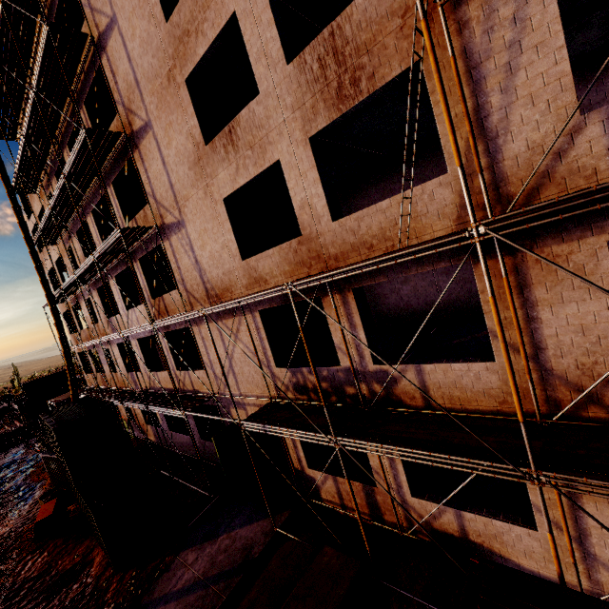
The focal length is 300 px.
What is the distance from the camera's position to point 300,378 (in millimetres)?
10320

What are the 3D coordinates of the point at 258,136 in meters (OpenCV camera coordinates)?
(-1.33, -4.83, 8.77)

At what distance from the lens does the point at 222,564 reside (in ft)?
32.7

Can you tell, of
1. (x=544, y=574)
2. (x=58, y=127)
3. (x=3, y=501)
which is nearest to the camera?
(x=544, y=574)

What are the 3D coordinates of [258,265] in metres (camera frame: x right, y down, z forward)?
(-1.54, -1.29, 10.18)

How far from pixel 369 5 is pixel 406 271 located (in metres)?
5.45

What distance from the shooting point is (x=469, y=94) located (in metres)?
5.50

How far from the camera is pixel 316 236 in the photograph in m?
8.40

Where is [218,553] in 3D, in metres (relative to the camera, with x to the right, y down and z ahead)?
(-2.96, 8.54, 10.45)

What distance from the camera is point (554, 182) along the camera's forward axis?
5098mm

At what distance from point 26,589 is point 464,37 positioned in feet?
71.9

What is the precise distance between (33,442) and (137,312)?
90.7ft

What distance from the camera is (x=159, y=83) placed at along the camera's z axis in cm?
1095

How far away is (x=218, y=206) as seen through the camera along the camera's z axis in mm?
10680

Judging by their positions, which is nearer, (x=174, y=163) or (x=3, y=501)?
(x=174, y=163)

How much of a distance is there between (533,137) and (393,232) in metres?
2.86

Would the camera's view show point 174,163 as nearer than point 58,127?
Yes

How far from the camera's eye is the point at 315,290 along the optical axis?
29.3 ft

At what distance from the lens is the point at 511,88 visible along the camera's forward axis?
5.12 m

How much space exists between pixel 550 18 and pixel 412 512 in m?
11.2

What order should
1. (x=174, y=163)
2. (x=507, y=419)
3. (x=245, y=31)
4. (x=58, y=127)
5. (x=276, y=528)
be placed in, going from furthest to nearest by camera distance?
(x=58, y=127)
(x=174, y=163)
(x=276, y=528)
(x=245, y=31)
(x=507, y=419)

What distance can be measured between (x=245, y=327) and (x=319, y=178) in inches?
241
